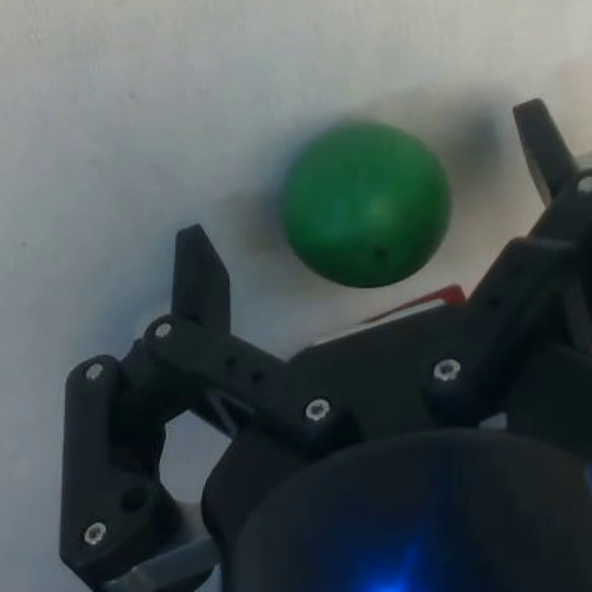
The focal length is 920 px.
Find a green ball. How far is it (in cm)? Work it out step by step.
Position in the image: (366, 191)
Edges: (284, 205), (449, 205)
Size in the image = 449 - 284 = 165 px
Physical size ≈ 4.2 cm
Depth = focal length × physical size / size in the image = 920 × 4.2 / 165 = 23.4 cm
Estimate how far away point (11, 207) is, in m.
0.26
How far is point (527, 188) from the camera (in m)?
0.27
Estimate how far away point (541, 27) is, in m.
0.24
